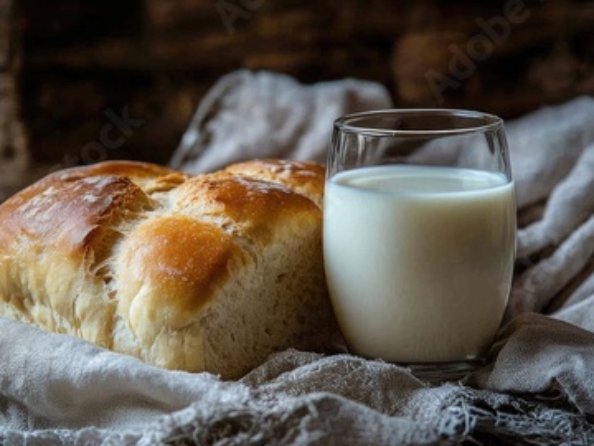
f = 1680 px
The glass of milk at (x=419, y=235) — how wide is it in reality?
Looks like 8.1 centimetres.
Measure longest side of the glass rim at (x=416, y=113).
Approximately 7.3 centimetres.
